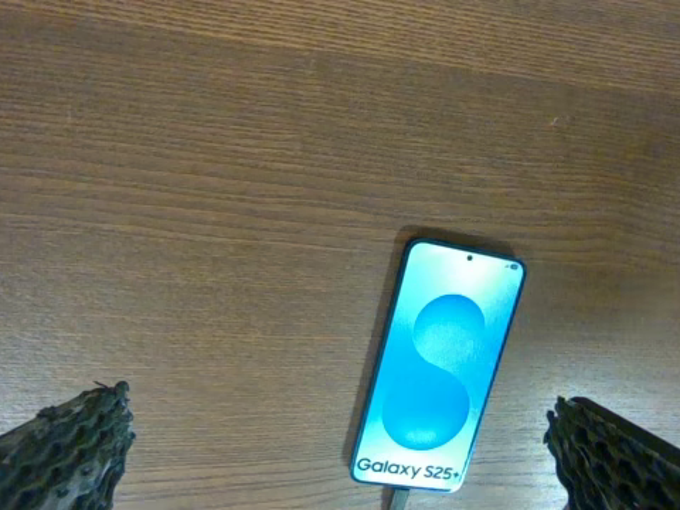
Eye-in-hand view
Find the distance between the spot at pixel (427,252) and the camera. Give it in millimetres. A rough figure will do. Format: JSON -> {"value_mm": 261}
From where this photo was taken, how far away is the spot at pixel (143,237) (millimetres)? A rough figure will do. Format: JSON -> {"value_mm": 244}
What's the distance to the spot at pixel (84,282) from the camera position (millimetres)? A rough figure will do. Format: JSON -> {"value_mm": 245}
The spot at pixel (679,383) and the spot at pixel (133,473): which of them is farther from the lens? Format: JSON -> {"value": "spot at pixel (679,383)"}
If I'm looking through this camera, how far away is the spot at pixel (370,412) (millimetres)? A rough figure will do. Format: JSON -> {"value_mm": 276}
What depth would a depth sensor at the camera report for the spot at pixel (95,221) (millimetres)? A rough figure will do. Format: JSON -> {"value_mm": 239}
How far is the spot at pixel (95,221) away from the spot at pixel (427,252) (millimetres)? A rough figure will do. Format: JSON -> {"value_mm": 178}
